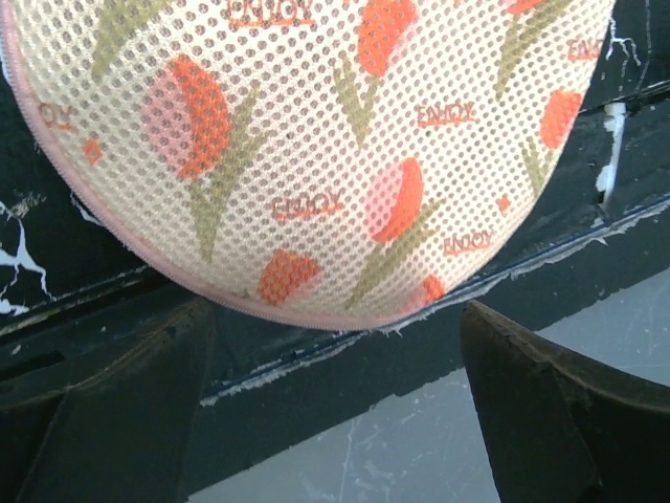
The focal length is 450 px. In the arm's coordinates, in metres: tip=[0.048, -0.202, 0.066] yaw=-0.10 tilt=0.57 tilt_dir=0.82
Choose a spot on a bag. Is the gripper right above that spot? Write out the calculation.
Bag: at (306, 146)
Where the gripper would land: (328, 299)
Gap right in the picture ≈ -0.006 m
Gap up in the picture ≈ 0.053 m
Picture right, in the arm's axes = (cos(yaw), sin(yaw)) = (cos(-0.10), sin(-0.10)) = (0.995, -0.100)
Picture up, in the arm's axes = (-sin(yaw), cos(yaw)) = (0.100, 0.995)
Move = gap right * picture right + gap up * picture up = -0.006 * (0.995, -0.100) + 0.053 * (0.100, 0.995) = (-0.001, 0.053) m
Goal = tip + move = (0.048, -0.202) + (-0.001, 0.053) = (0.047, -0.149) m
Length of the move = sqrt((-0.001)^2 + 0.053^2) = 0.053 m
Lined up (within 0.02 m)? 0.053 >= 0.02, so no
